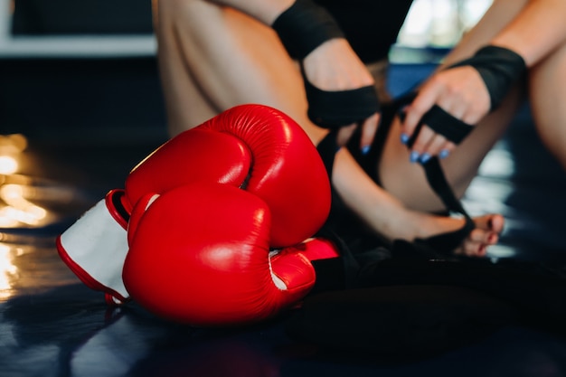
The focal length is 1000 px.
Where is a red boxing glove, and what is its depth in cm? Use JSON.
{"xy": [209, 159], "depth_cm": 104.4}
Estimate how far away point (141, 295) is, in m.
0.977
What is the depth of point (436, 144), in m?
1.285
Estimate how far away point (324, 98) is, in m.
1.275
